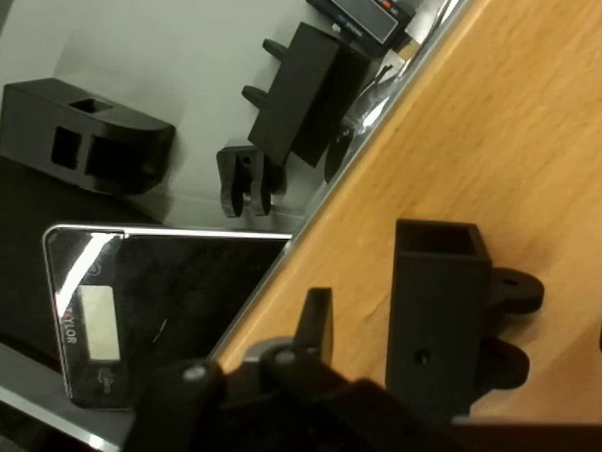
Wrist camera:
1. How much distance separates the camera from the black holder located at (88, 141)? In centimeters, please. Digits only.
29.9
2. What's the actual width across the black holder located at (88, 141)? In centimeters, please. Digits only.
5.8
